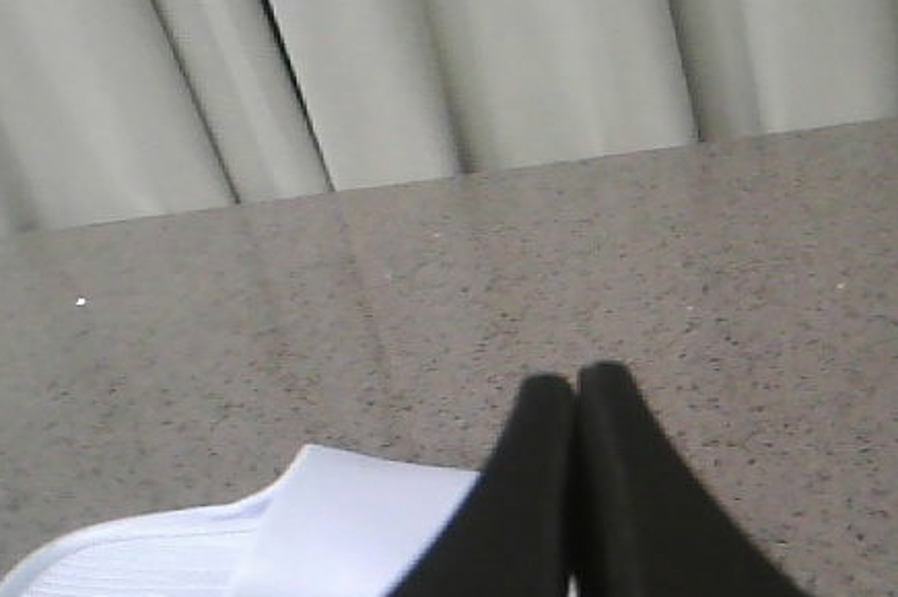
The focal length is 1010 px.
### From the fingertips, how far forward (along the gripper axis) is the slipper located at (x=180, y=573), in cm?
19.0 cm.

### need to line up on the slipper located at (x=180, y=573), how much each way
Report lengths in cm.
Left by 13.8 cm and down by 18.9 cm.

